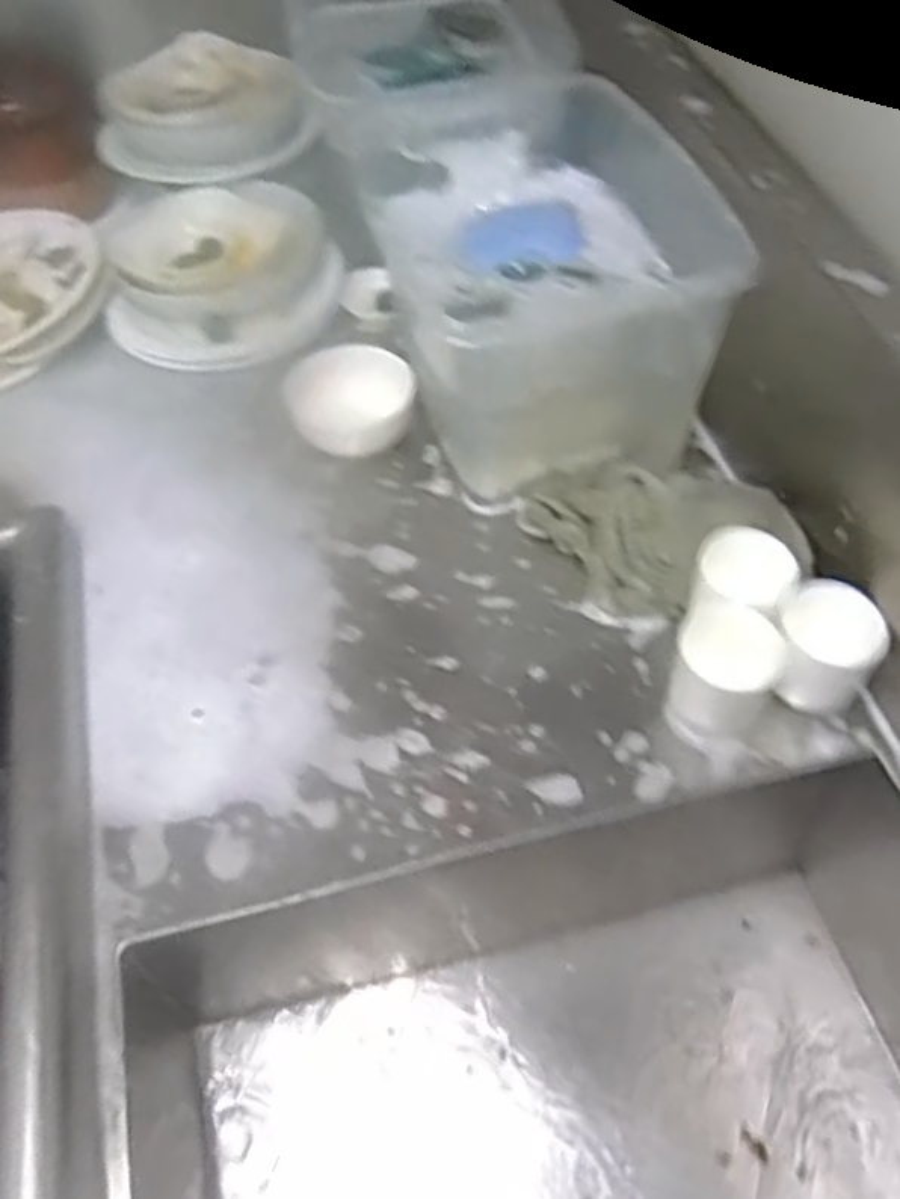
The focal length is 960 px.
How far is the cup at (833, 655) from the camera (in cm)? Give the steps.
Edge pixels: (830, 579), (830, 715)
Real size ≈ 9.3 cm
Apparent size = 715 − 579 = 136 px
Distance from the camera = focal length × real size / apparent size = 960 × 9.3 / 136 = 65.6 cm
